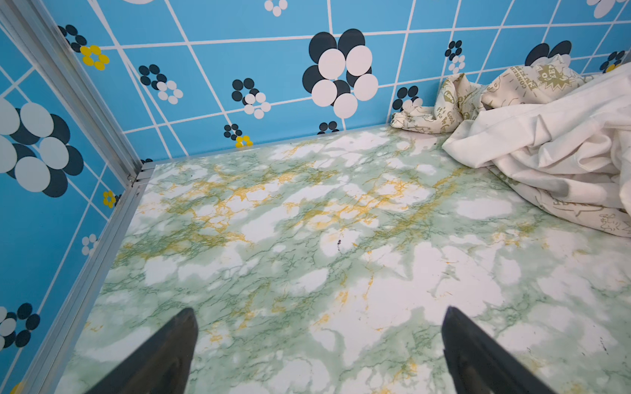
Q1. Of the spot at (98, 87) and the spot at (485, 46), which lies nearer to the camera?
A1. The spot at (98, 87).

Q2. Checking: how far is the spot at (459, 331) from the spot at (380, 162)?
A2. Close to 411 millimetres.

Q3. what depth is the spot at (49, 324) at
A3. It's about 360 millimetres away.

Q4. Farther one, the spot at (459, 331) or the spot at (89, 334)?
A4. The spot at (89, 334), I'd say.

